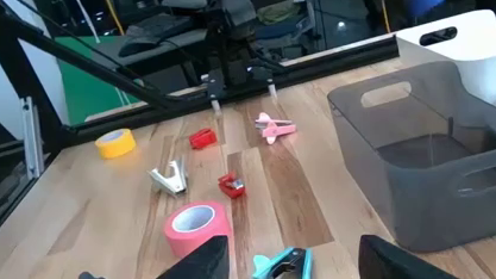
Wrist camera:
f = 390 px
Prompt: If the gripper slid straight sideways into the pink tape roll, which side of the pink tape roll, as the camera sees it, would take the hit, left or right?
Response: right

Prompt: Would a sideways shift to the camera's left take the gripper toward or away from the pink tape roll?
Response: toward

